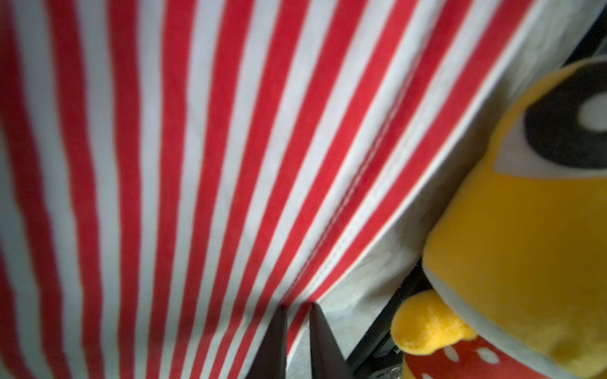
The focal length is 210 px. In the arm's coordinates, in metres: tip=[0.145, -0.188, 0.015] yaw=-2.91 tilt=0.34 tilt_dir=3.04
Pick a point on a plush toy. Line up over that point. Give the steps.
Plush toy: at (511, 316)
Where the gripper would land: (291, 295)
Offset right in the image ≈ 0.066 m
Offset up in the image ≈ 0.021 m (as if seen from straight overhead; perspective puts the point's pixel below the landing spot)
Image right, in the arm's axes = (cos(yaw), sin(yaw)) = (cos(-2.91), sin(-2.91)) = (-0.973, -0.230)
Image up, in the arm's axes = (-sin(yaw), cos(yaw)) = (0.230, -0.973)
Move = offset right × image right + offset up × image up = 0.066 × (-0.973, -0.230) + 0.021 × (0.230, -0.973) = (-0.059, -0.036) m
New position = tip + move = (0.145, -0.188) + (-0.059, -0.036) = (0.086, -0.224) m
Distance to move = √((-0.059)² + (-0.036)²) = 0.069 m
Lined up already (within 0.02 m)? 0.069 ≥ 0.02, so no
